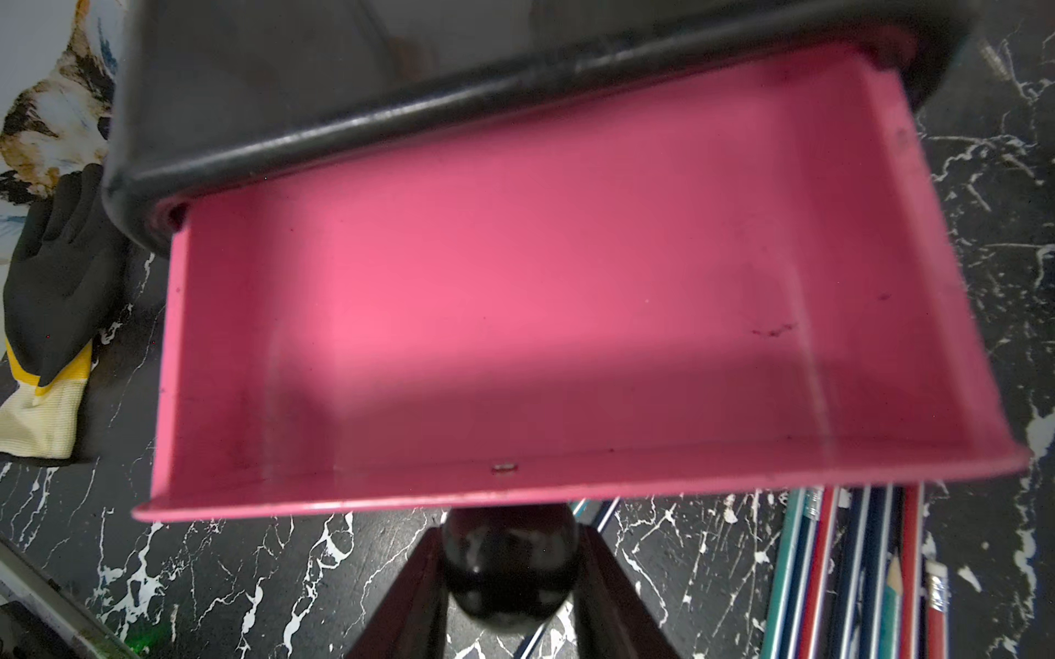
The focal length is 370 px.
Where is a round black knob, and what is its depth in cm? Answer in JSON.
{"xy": [511, 550], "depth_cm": 7.4}
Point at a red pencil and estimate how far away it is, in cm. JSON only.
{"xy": [829, 504], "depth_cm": 19.3}
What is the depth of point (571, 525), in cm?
8.1
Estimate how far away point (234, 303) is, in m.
0.11
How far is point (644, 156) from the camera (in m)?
0.10
